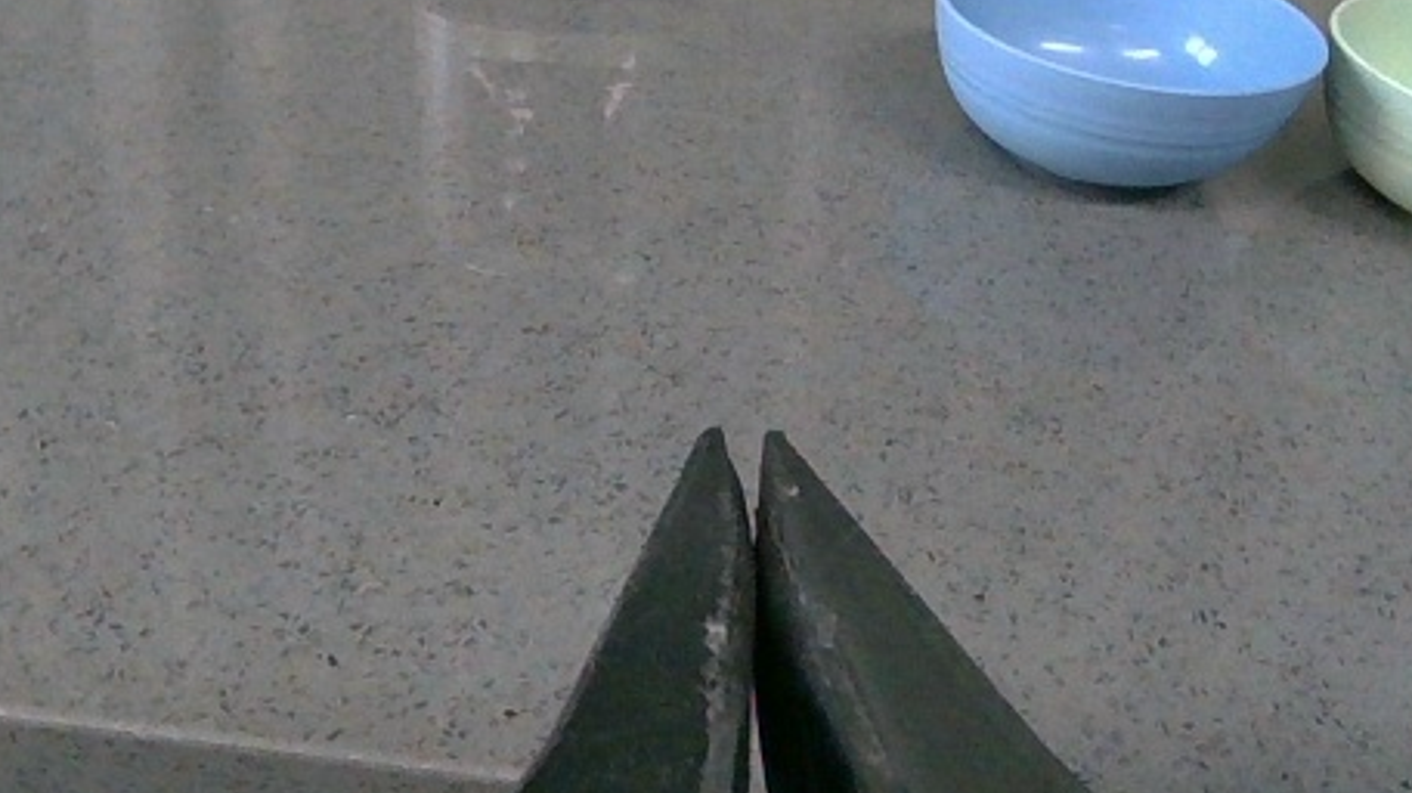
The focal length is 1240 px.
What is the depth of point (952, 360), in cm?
35.5
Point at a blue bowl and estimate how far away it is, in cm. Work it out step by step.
Position in the image: (1082, 82)
Edges: (940, 40), (1305, 92)
Size in pixels = sqrt((1305 - 940)^2 + (92 - 40)^2) = 369 px
Physical size ≈ 11.5 cm
Distance from the camera = focal length * physical size / size in pixels = 1240 * 11.5 / 369 = 38.6 cm
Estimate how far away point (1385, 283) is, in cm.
40.0
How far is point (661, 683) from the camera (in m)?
0.070
